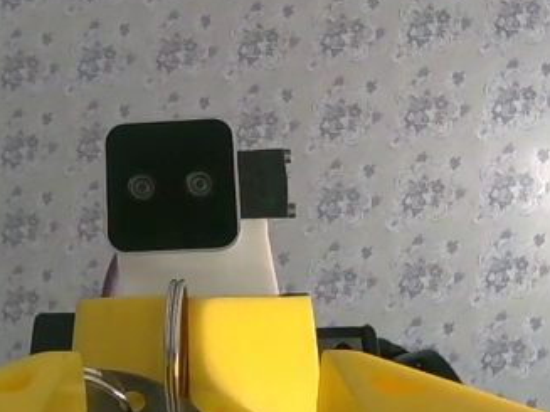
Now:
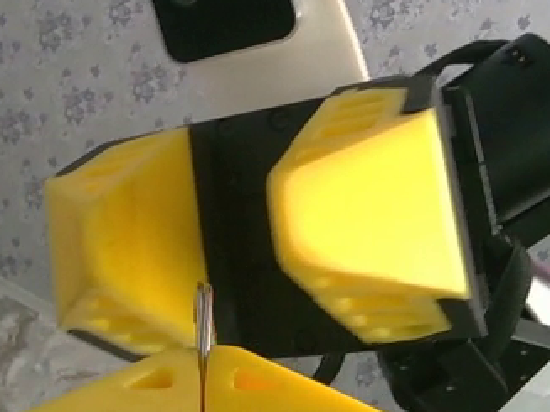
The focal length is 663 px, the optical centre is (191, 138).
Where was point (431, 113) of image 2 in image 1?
moved
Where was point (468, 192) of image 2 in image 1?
moved
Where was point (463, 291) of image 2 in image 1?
moved
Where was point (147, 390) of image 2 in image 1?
on the gripper
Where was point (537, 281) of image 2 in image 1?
out of view
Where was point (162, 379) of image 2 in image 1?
on the gripper
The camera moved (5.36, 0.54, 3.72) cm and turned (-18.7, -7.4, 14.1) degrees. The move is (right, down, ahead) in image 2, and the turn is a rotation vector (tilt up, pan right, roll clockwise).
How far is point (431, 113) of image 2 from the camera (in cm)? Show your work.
Same point in image 1: it moved, so can't triangulate
Depth ≈ 11.9 cm
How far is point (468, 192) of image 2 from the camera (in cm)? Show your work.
Same point in image 1: it moved, so can't triangulate
Depth ≈ 16.6 cm
